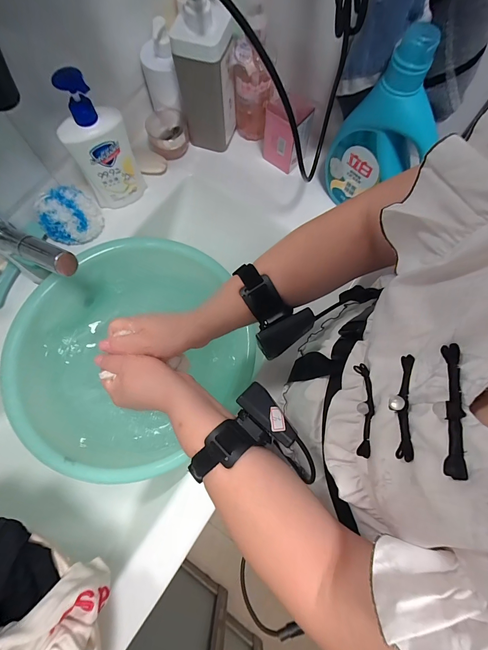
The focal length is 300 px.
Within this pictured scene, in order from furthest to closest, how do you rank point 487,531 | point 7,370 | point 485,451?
1. point 7,370
2. point 485,451
3. point 487,531

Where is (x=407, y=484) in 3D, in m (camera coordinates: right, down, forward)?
(0.105, 0.104, 0.195)

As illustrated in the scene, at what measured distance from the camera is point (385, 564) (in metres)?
0.19

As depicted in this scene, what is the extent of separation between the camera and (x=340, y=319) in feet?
1.27

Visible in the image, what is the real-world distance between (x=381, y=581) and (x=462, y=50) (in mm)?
499

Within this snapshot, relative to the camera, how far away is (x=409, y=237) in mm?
235

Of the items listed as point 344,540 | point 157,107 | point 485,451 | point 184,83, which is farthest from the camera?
point 157,107

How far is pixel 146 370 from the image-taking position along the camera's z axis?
0.32 metres

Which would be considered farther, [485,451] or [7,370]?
[7,370]

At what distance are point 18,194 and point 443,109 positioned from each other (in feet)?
1.97

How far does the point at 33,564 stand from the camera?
285 millimetres

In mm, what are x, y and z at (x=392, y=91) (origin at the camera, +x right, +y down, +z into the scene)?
(174, -273, 370)

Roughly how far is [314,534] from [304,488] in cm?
4.1

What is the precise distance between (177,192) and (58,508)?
0.57 metres

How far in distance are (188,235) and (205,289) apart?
148 mm

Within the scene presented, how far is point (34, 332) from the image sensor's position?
46.3 cm

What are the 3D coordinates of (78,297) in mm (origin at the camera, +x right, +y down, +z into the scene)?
(-278, -45, 508)

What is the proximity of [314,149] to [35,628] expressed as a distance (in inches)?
29.26

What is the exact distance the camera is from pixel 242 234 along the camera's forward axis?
607mm

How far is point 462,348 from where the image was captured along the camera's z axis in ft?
0.62

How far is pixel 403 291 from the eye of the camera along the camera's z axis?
0.760ft

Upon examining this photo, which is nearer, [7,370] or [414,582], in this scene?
[414,582]

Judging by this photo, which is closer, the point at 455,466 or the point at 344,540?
the point at 455,466
